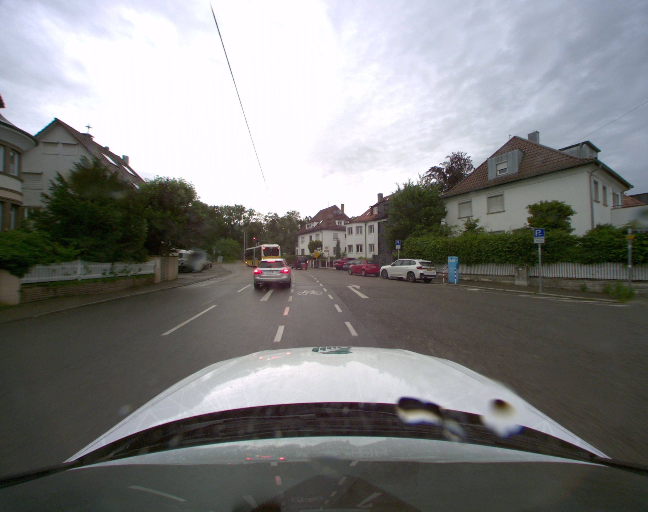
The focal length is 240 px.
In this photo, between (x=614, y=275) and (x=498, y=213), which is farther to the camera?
(x=498, y=213)

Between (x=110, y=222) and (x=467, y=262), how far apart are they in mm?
21251

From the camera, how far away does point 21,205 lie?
14305 mm

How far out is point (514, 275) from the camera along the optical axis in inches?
592

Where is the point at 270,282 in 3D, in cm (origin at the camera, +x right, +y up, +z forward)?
(-266, -126, 1118)

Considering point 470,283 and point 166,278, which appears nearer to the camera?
point 470,283

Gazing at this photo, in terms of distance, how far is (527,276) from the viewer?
555 inches

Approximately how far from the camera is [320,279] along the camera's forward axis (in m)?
15.2

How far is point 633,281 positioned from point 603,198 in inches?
399

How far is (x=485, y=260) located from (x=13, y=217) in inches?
1147

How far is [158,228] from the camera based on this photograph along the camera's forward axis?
15.7 metres

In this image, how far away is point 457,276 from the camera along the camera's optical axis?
1641 cm

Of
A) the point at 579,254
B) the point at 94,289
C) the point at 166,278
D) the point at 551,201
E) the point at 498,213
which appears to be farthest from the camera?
the point at 498,213

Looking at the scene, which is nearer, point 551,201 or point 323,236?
point 551,201

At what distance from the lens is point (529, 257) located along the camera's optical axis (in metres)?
14.3

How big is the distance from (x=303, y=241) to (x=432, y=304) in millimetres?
51240

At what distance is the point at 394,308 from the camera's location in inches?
265

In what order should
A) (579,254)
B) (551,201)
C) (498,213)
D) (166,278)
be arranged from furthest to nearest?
(498,213) > (166,278) > (551,201) > (579,254)

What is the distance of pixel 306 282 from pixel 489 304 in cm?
831

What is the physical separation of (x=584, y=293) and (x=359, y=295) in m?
10.7

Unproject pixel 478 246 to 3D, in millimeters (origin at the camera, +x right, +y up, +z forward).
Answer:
(10264, 526, 16568)

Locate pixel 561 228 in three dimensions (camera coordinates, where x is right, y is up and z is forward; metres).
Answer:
(13.50, 1.52, 14.07)

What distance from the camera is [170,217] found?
16.5 metres
